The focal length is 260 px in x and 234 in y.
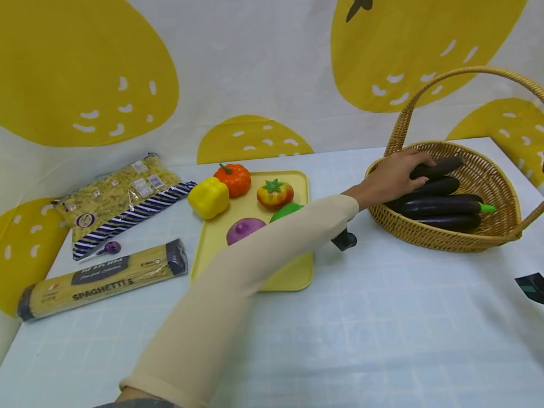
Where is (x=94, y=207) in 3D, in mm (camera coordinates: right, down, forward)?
(-373, 7, 573)

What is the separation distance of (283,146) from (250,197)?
170 mm

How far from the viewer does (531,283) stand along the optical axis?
301 mm

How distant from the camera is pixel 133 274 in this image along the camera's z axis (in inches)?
18.54

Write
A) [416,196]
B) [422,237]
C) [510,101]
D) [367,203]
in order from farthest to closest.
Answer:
[510,101], [416,196], [422,237], [367,203]

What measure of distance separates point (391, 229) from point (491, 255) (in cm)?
17.4

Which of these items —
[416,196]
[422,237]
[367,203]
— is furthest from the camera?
[416,196]

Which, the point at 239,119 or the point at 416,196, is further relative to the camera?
the point at 239,119

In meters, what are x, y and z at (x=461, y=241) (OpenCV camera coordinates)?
(0.308, 0.068, 0.409)

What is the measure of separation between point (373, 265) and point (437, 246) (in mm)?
120

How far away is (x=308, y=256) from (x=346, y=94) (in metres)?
0.371

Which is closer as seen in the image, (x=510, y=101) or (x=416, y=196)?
(x=416, y=196)

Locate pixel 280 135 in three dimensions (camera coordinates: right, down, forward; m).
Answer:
(0.020, -0.181, 0.620)

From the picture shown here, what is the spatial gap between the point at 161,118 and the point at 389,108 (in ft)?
1.655

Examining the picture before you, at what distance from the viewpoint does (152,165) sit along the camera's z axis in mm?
629

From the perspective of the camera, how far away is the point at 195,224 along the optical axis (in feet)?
1.860

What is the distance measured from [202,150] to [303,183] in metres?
0.274

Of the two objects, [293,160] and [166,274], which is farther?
[293,160]

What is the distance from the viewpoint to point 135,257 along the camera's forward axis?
49.3 centimetres

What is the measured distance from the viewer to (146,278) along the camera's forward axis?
476 millimetres

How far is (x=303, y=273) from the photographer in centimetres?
45.6

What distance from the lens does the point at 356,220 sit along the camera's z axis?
53.0cm

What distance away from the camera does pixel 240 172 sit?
1.870 ft
